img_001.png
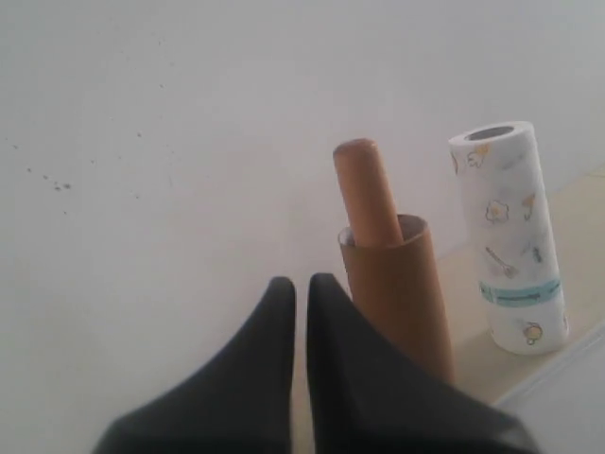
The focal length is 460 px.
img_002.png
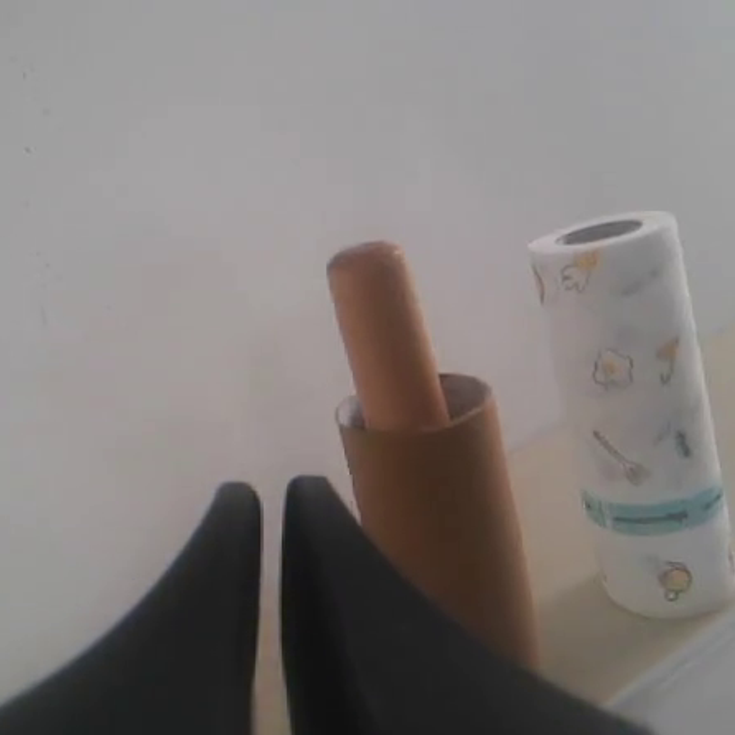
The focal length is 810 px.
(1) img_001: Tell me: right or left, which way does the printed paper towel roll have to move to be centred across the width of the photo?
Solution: left
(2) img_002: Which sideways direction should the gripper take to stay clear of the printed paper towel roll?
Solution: left
